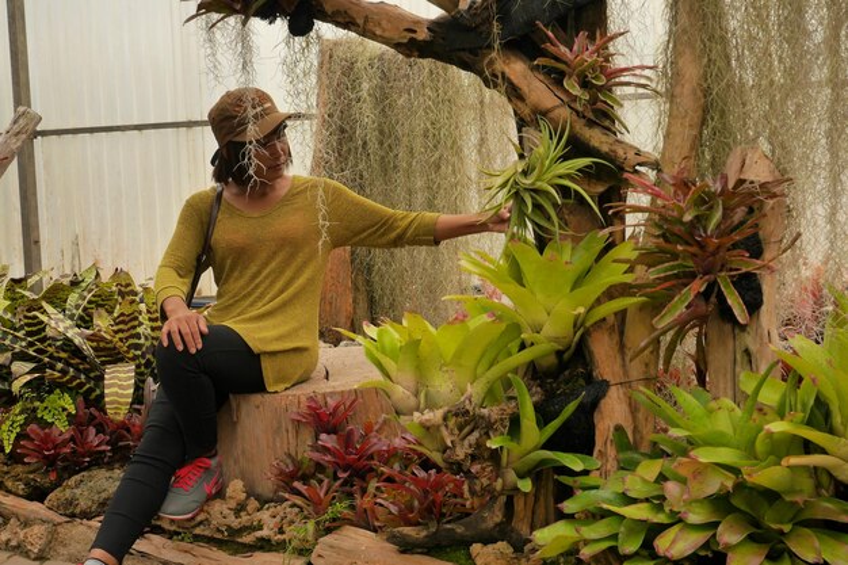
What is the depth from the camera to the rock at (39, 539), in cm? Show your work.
Edge pixels: (37, 523), (37, 559)
Real span across the view ≈ 11.0 cm
Span in the image = 559 - 523 = 36 px
Focal length ≈ 1080 px
Depth = focal length × real span / span in the image = 1080 × 11.0 / 36 = 330.0 cm
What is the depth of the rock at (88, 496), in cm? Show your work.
Edge pixels: (44, 504), (123, 469)
Real span across the view ≈ 27.0 cm
Span in the image = √((123 - 44)² + (504 - 469)²) = 86 px
Depth = focal length × real span / span in the image = 1080 × 27.0 / 86 = 339.1 cm
